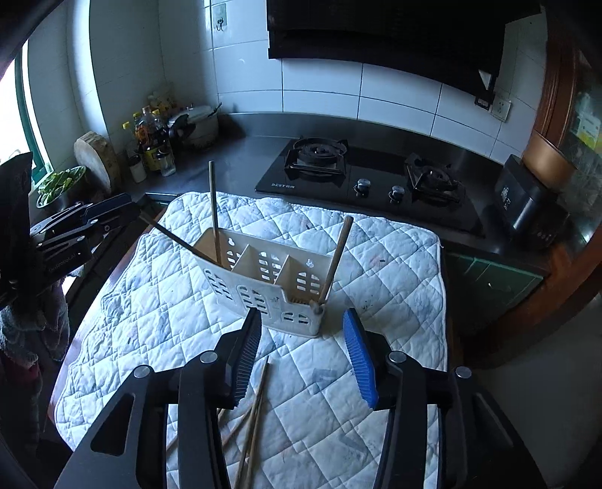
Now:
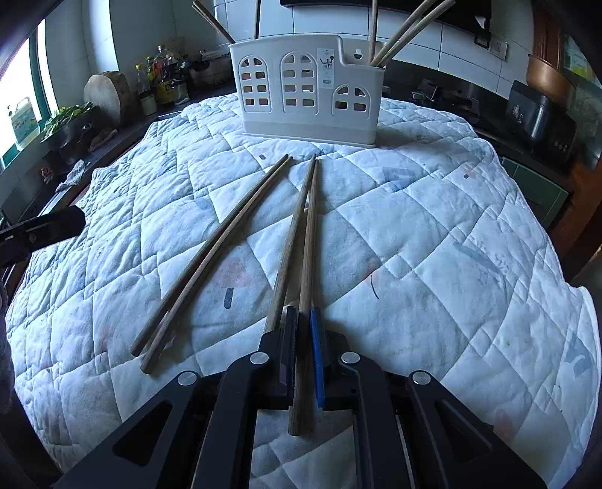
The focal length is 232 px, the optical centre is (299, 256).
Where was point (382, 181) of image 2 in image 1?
[309, 383]
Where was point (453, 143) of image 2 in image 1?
[399, 307]
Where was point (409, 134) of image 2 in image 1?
[357, 304]
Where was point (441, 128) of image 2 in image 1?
[398, 279]
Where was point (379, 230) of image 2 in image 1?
[294, 429]
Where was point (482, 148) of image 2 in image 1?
[432, 302]
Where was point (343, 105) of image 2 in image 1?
[290, 319]
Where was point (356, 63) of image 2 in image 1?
[298, 301]
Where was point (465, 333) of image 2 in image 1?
[326, 478]
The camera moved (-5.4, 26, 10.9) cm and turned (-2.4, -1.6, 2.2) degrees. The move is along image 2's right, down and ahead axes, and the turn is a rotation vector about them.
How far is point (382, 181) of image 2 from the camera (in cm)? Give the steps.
In image 1: (309, 383)
Lens distortion: too large to triangulate
Estimated depth ≈ 21.6 cm
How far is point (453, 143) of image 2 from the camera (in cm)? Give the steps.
In image 1: (399, 307)
Lens distortion: too large to triangulate
Estimated depth ≈ 29.0 cm
